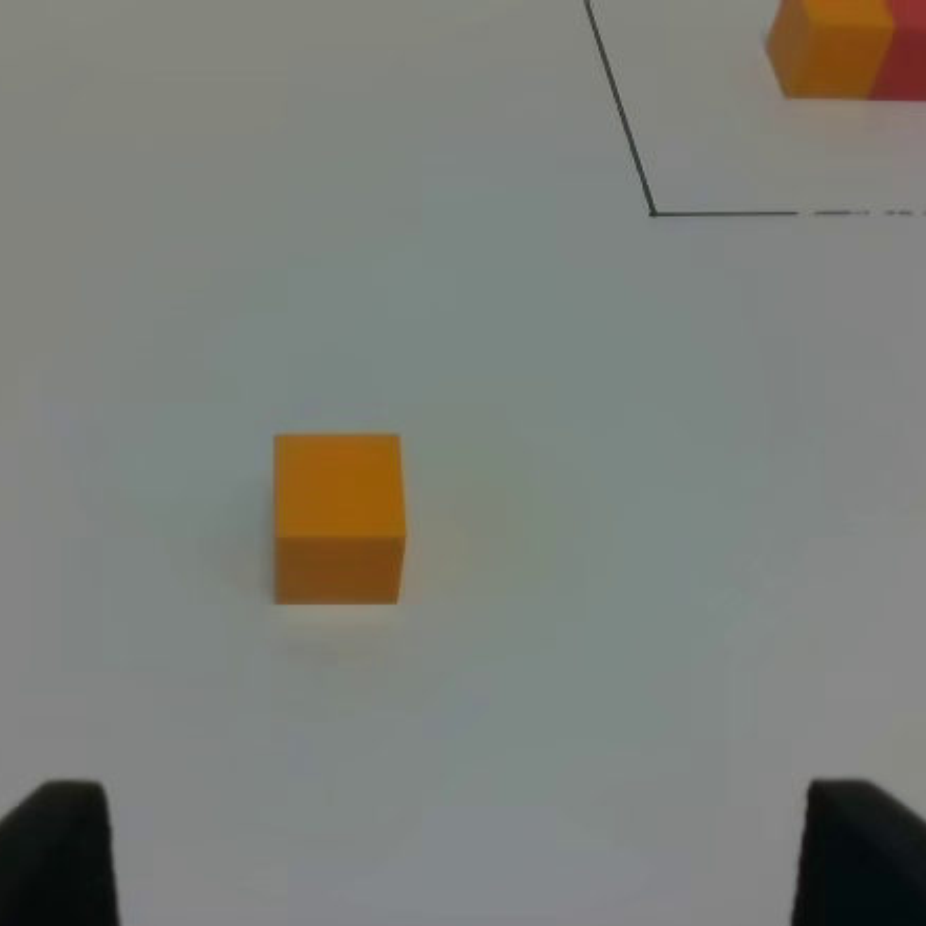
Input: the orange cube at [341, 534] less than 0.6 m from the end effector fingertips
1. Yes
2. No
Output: 1
